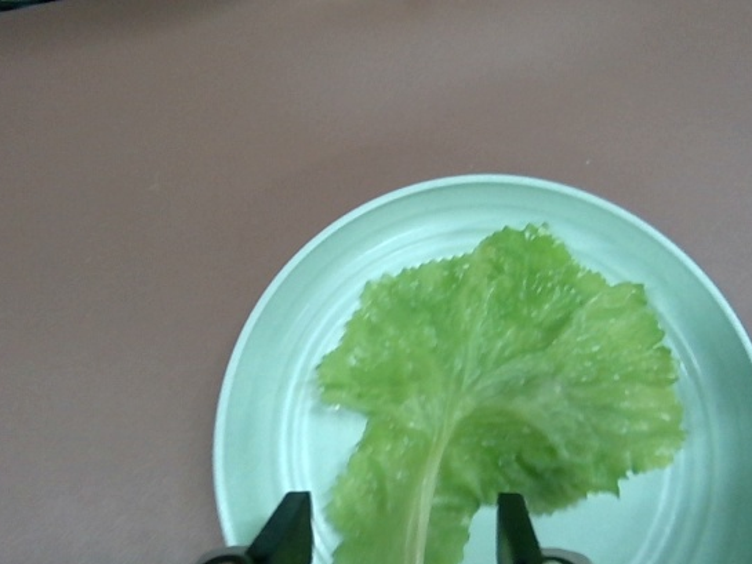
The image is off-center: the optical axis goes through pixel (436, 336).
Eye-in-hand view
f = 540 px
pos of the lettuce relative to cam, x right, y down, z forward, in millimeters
[25, 13, 193]
